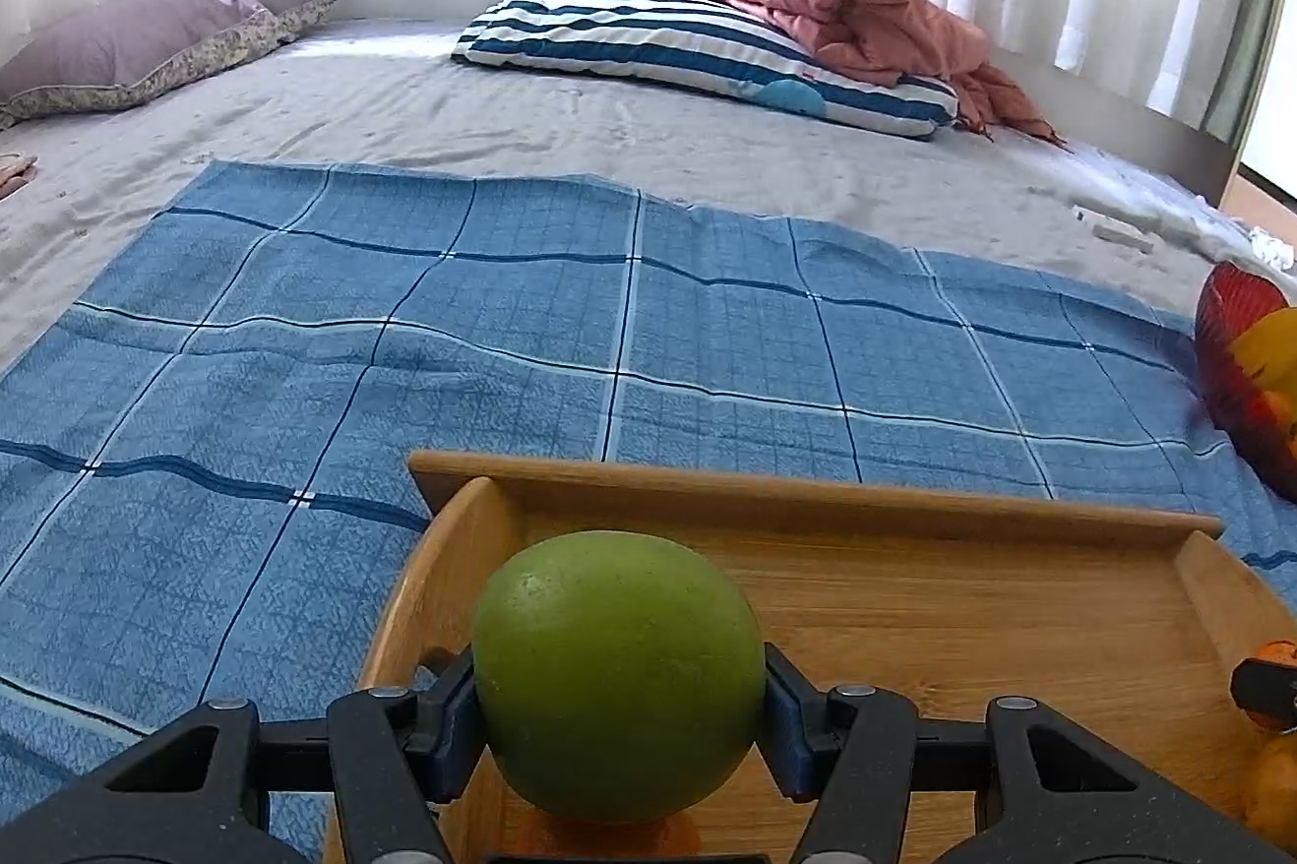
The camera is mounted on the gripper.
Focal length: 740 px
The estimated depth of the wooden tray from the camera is 25.4 cm.
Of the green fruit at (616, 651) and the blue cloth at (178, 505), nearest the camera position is the green fruit.
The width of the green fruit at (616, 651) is 4.9 cm.
